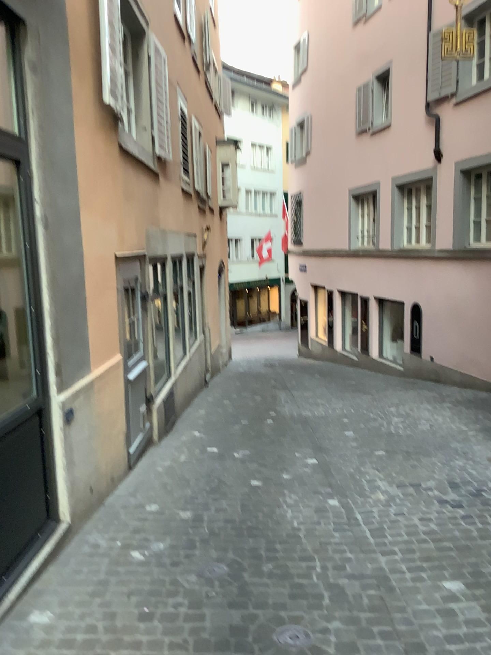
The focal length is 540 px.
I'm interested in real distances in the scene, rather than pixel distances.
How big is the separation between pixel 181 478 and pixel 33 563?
1.83 metres

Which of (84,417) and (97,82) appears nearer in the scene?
(84,417)

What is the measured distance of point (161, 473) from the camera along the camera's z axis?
16.1 ft

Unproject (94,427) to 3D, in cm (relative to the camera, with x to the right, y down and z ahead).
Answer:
(-115, 77, 411)

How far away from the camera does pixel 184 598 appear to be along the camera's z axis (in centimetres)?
285

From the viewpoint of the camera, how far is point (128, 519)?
12.8 ft

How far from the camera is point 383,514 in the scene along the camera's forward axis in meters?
3.97

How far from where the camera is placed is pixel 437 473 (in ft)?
15.7

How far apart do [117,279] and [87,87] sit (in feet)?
5.19

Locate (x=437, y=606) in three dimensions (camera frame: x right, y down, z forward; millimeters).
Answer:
(968, 1424, 2758)

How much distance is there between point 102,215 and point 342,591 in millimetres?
3192

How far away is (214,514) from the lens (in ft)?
13.1

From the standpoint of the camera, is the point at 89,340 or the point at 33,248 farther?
the point at 89,340

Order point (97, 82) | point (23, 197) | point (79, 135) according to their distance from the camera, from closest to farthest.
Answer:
point (23, 197), point (79, 135), point (97, 82)

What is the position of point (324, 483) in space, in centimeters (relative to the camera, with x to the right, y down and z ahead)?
(67, 135, 464)

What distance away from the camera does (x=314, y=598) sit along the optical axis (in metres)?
2.85

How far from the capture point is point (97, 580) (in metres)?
3.02

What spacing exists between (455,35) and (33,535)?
15.9 ft

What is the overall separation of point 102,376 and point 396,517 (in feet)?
8.04

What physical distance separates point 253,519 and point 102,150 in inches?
122

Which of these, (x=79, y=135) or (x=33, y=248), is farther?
(x=79, y=135)

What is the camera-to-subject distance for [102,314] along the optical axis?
4320mm

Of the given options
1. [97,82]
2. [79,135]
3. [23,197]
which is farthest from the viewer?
[97,82]
